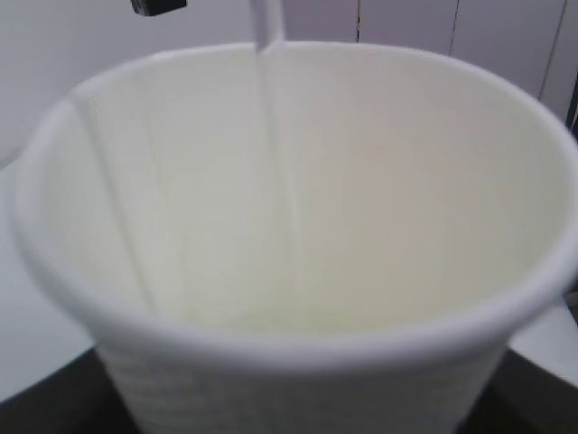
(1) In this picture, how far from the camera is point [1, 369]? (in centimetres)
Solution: 29.3
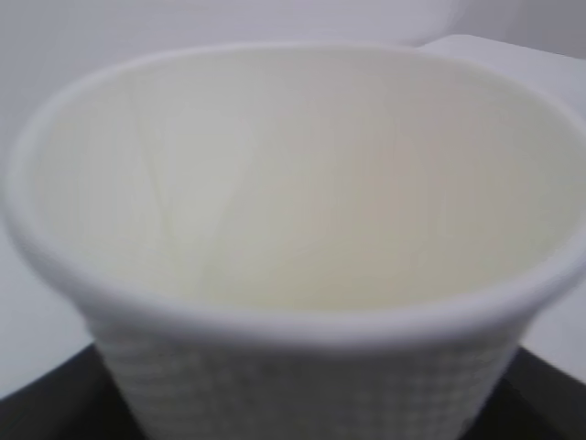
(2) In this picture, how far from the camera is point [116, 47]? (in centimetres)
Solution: 35.2
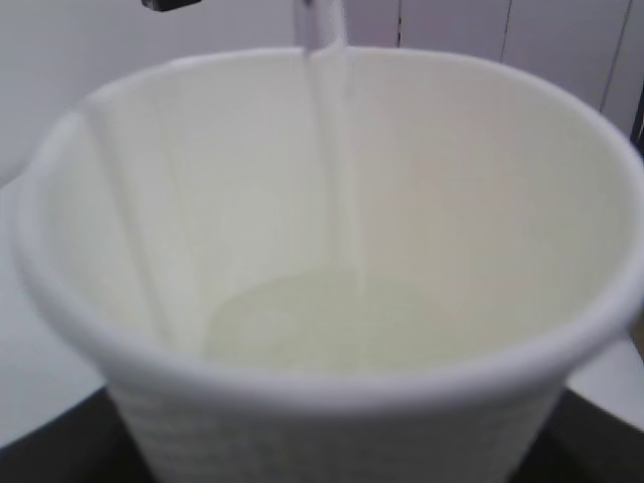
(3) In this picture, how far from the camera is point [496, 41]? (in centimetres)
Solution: 208.8
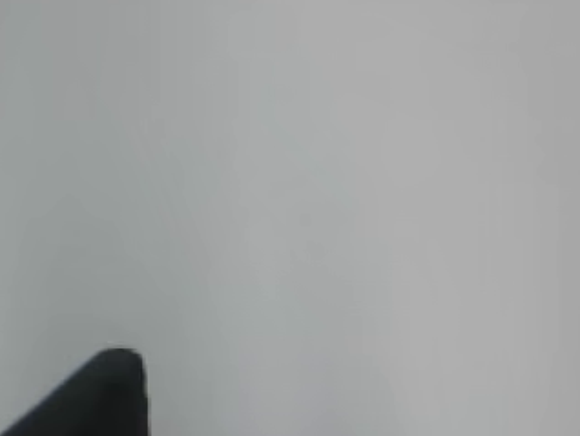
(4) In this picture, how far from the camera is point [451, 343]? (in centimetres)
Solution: 35.6
